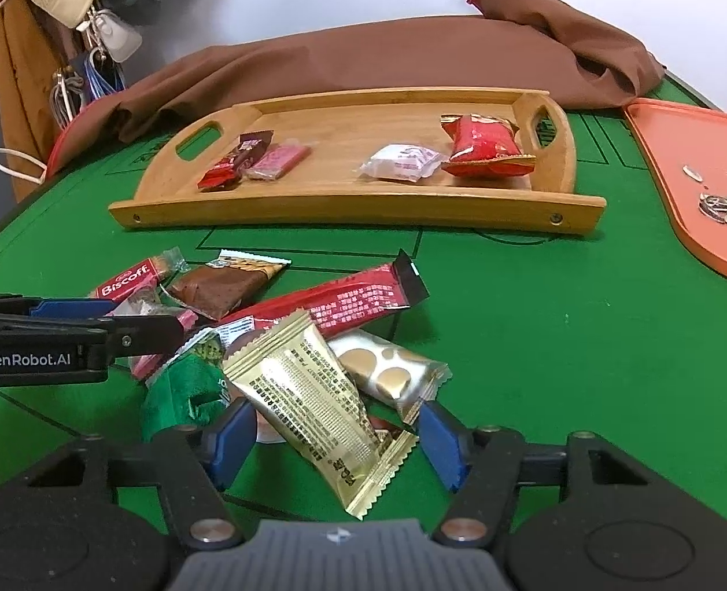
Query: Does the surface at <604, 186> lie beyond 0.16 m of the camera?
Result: yes
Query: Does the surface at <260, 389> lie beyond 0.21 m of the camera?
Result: no
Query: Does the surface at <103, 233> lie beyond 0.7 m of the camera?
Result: no
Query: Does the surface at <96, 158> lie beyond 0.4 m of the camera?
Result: yes
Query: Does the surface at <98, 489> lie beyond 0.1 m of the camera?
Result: no
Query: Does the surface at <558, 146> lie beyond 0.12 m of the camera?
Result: yes
